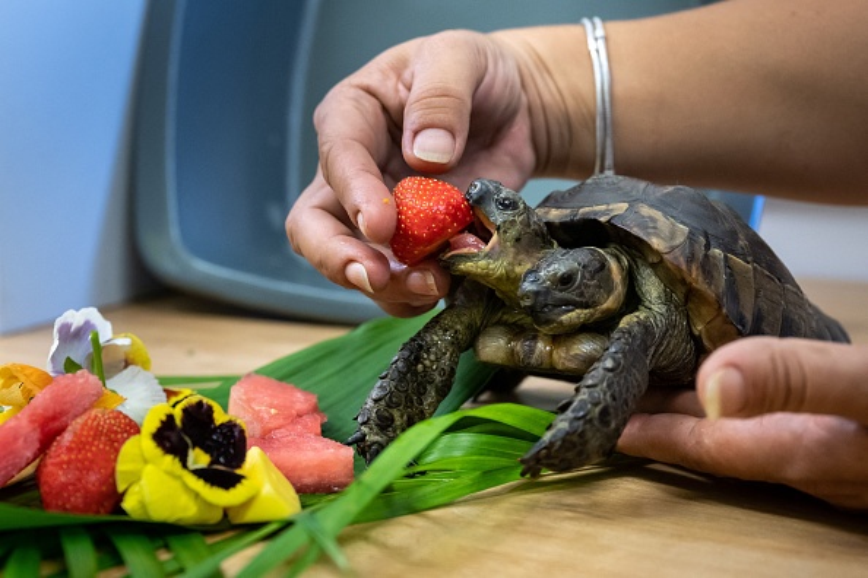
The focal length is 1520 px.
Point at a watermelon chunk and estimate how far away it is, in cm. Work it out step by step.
Pixel: (309, 460)
Endpoints: (247, 440), (351, 476)
Apparent span = √((351 - 247)² + (476 - 440)²) = 110 px
Physical span ≈ 3.6 cm
Distance from the camera = focal length · physical span / apparent span = 1520 · 3.6 / 110 = 49.7 cm
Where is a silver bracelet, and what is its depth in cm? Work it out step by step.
Pixel: (601, 95)
Endpoints: (595, 16), (607, 174)
Apparent span = √((607 - 595)² + (174 - 16)²) = 158 px
Physical span ≈ 7.5 cm
Distance from the camera = focal length · physical span / apparent span = 1520 · 7.5 / 158 = 72.2 cm
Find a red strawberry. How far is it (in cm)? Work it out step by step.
Pixel: (85, 463)
Endpoints: (57, 511), (116, 410)
Apparent span = √((116 - 57)² + (511 - 410)²) = 117 px
Physical span ≈ 3.5 cm
Distance from the camera = focal length · physical span / apparent span = 1520 · 3.5 / 117 = 45.5 cm
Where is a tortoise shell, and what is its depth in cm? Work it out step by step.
Pixel: (691, 257)
Endpoints: (551, 193), (846, 339)
Apparent span = √((846 - 551)² + (339 - 193)²) = 329 px
Physical span ≈ 11.6 cm
Distance from the camera = focal length · physical span / apparent span = 1520 · 11.6 / 329 = 53.6 cm
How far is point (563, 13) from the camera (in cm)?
96.5
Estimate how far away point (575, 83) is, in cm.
70.8
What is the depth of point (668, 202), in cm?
53.8
